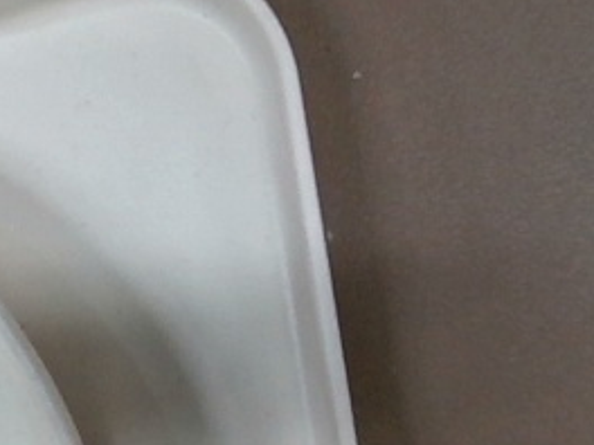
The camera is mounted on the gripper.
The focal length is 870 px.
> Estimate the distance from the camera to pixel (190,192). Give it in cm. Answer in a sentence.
By my estimate, pixel (190,192) is 17.0 centimeters from the camera.
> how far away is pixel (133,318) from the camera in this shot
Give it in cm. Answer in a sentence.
By my estimate, pixel (133,318) is 17.1 centimeters from the camera.
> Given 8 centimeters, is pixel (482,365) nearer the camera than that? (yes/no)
no
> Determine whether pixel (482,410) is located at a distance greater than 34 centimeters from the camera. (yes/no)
no
